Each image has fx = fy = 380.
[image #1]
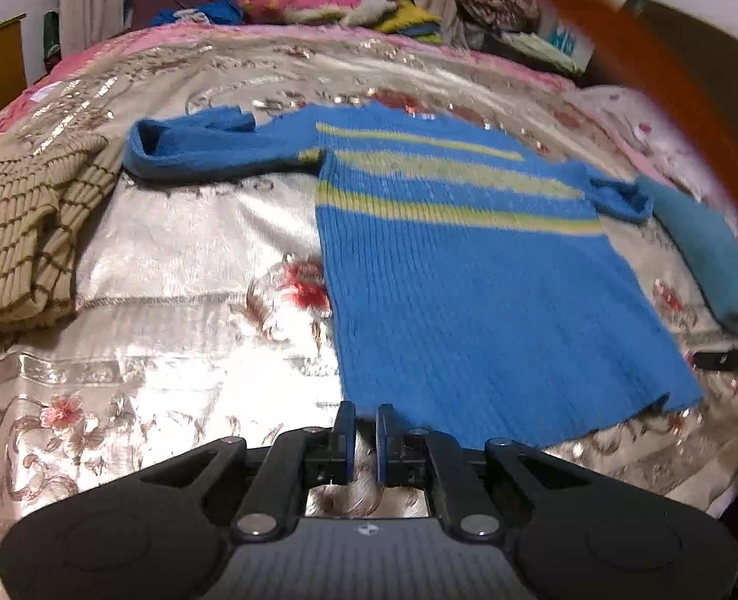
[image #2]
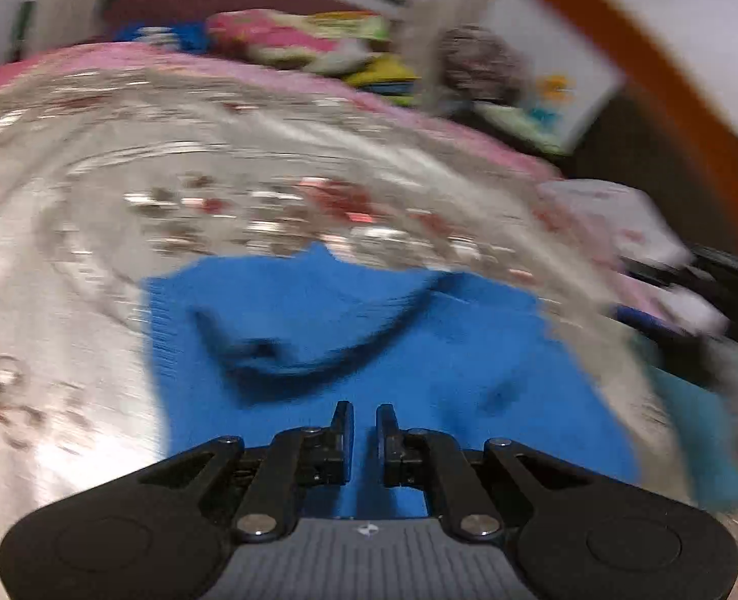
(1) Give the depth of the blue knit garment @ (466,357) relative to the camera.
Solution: It's about 24.7 centimeters away.
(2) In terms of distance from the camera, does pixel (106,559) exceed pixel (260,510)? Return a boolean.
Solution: false
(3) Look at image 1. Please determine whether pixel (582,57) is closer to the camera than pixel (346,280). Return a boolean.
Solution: false
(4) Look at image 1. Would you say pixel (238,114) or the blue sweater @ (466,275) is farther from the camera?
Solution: Pixel (238,114) is the more distant one.
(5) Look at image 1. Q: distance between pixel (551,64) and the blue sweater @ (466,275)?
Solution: It's about 165.3 centimeters.
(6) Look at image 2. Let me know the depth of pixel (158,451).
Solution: 14.4 centimeters from the camera.
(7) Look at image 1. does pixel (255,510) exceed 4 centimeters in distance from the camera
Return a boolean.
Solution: true
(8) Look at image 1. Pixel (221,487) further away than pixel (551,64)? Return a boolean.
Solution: false
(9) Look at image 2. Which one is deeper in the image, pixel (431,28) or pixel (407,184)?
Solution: It's pixel (431,28).
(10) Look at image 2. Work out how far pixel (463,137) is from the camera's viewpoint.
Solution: I'd say 104.3 centimeters.
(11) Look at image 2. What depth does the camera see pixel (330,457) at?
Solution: Roughly 9.8 centimeters.
